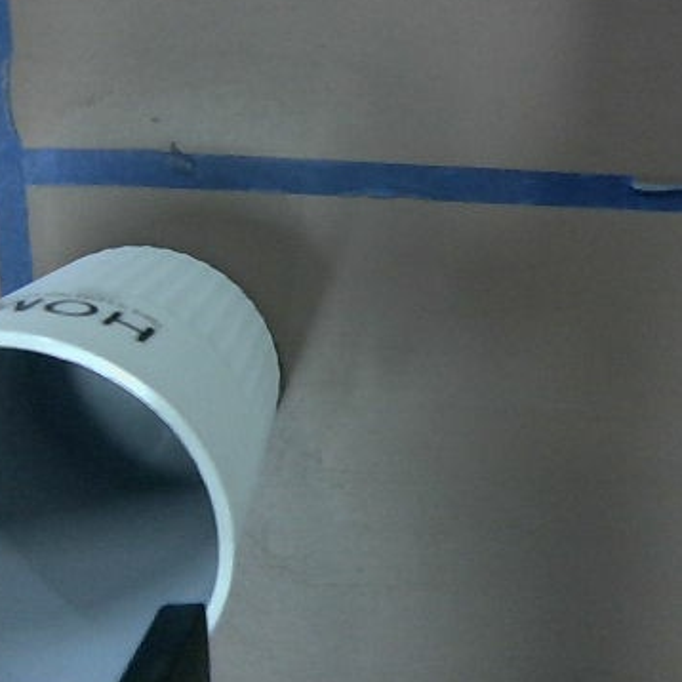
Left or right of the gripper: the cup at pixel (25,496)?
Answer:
left
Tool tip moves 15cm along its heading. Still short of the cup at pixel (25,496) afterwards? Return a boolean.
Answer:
false
